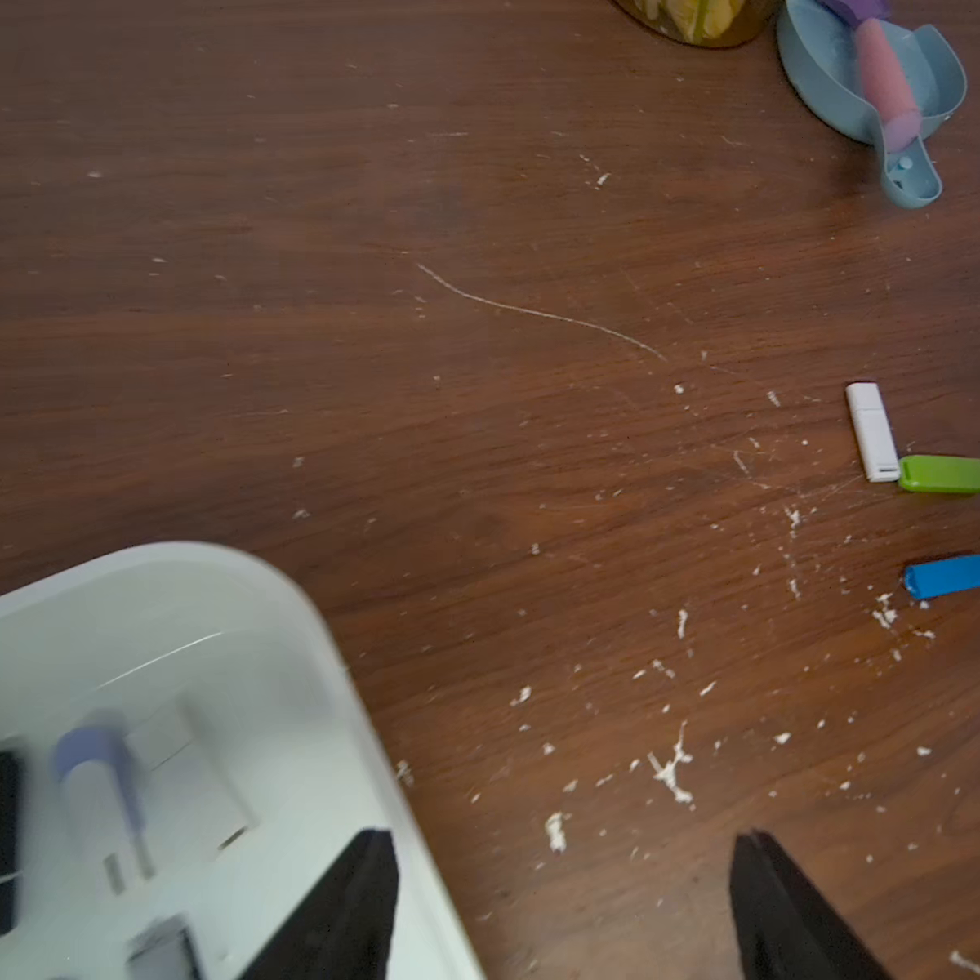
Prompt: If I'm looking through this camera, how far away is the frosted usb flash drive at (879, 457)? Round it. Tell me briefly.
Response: Roughly 13 inches.

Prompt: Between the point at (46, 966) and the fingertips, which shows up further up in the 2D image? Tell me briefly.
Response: In the 2D image, the fingertips appear further up.

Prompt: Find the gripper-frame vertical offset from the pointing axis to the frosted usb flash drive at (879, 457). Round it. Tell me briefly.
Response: You'd move 1 inch down.

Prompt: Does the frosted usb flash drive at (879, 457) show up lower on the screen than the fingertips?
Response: No.

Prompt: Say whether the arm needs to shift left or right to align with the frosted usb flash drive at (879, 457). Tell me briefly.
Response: Right!

